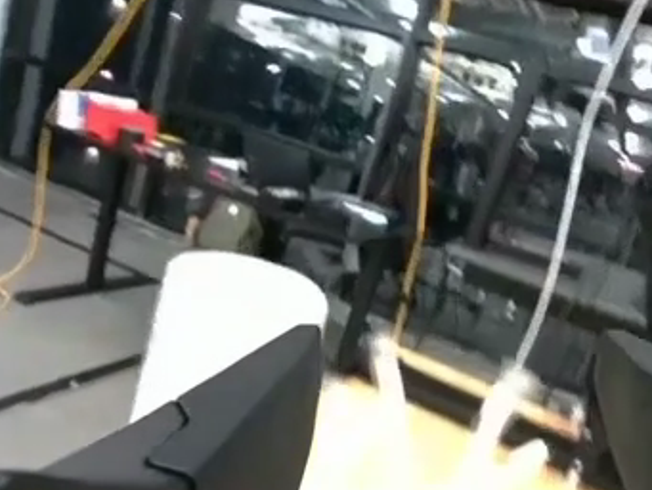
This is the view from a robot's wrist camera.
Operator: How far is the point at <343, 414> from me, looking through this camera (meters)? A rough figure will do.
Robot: 0.75 meters
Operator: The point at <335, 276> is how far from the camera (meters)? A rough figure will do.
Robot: 3.51 meters
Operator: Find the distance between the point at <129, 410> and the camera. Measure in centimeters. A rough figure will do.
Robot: 227 centimeters
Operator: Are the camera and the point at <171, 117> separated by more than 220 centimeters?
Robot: yes
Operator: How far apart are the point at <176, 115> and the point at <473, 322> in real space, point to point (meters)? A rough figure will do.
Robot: 2.49 meters
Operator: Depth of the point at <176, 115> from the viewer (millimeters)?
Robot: 4440 millimeters
